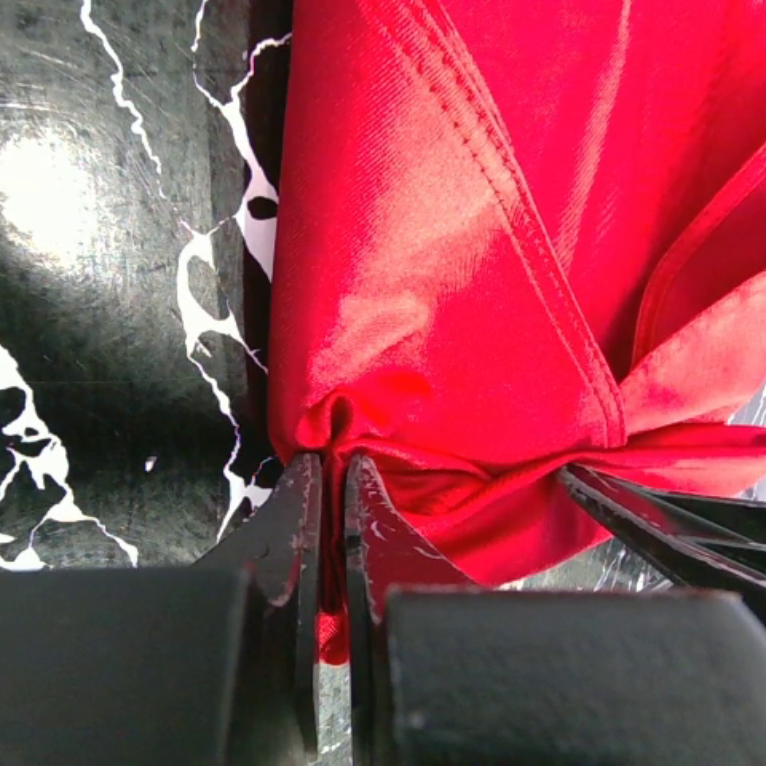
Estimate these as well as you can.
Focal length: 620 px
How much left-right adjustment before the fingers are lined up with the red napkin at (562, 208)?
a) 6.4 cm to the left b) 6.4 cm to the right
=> b)
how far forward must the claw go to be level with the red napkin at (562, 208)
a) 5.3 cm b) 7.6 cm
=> b)
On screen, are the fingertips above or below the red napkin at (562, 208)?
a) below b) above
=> a)
